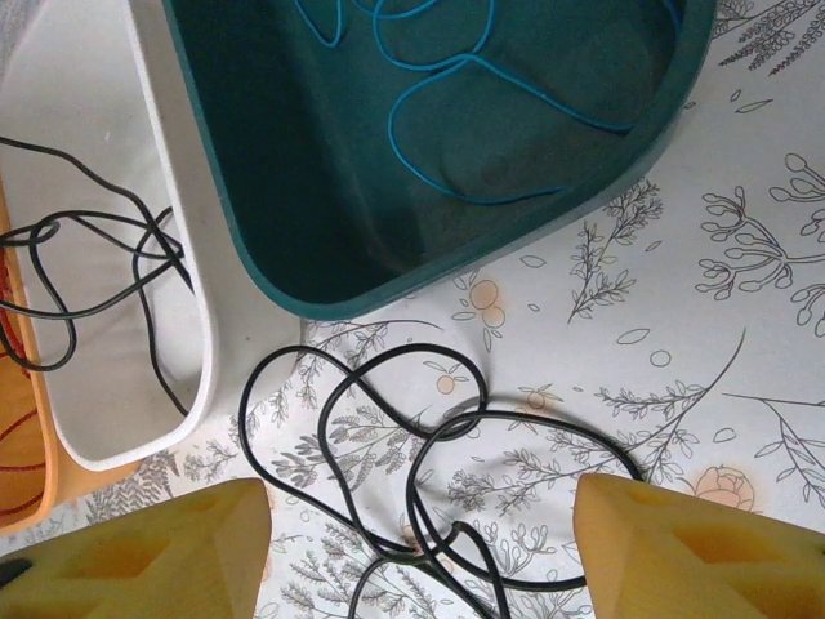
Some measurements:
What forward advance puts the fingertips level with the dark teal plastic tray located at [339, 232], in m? about 0.146 m
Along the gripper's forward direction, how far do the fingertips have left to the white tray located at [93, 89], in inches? about 10.8 in
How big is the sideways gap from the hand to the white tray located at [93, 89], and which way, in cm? left 20.3 cm
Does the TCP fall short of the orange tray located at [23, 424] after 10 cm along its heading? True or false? true
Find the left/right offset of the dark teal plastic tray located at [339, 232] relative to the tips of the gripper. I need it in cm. left 3.4 cm
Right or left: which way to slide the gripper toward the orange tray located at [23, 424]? left
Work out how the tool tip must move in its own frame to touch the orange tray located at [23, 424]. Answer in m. left 0.308 m / down 0.176 m / forward 0.249 m
